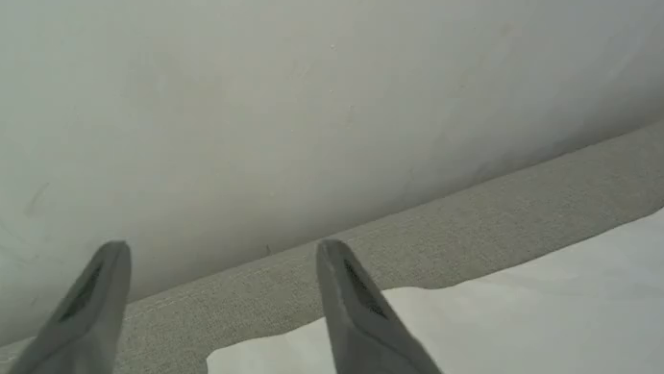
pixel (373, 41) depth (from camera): 13.9 inches
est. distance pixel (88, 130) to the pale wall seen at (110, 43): 2.3 inches
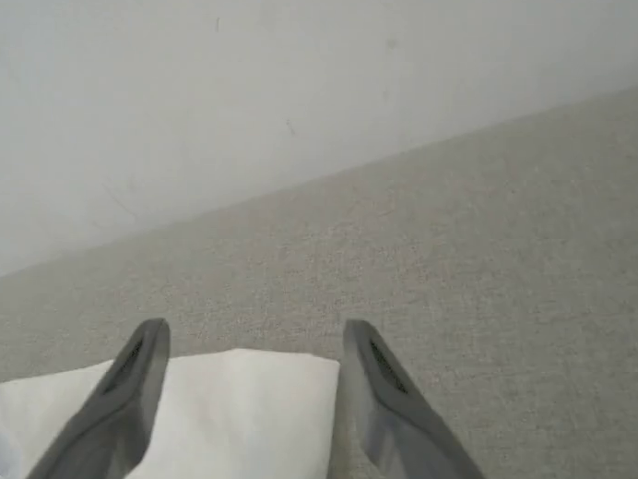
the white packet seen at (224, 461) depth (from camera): 8.2 inches
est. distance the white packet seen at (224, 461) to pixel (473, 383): 4.9 inches
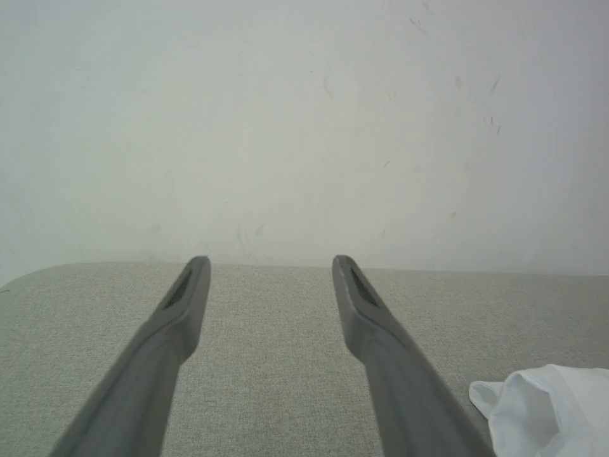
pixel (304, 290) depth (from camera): 15.0 inches
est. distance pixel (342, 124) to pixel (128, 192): 15.9 inches
